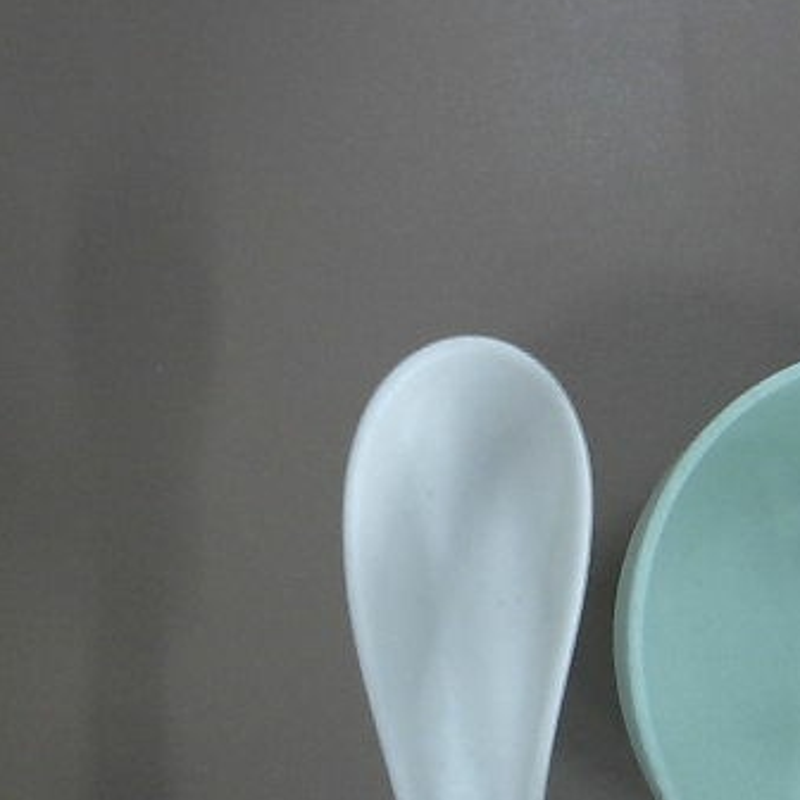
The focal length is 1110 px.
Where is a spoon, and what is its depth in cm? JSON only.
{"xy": [470, 503], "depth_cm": 17.5}
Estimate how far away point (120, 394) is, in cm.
27.6
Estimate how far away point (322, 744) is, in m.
0.267
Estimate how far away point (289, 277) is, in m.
0.288
